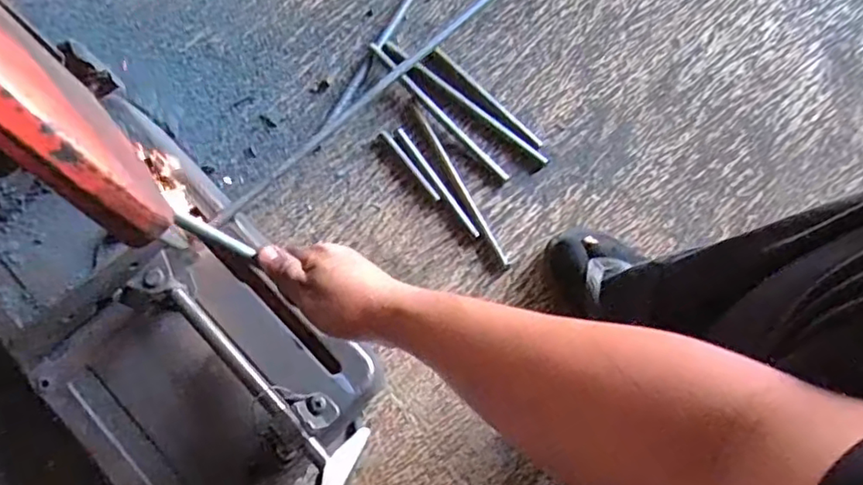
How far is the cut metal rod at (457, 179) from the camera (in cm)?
70.6
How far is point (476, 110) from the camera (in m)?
0.728
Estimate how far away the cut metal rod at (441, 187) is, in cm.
70.4
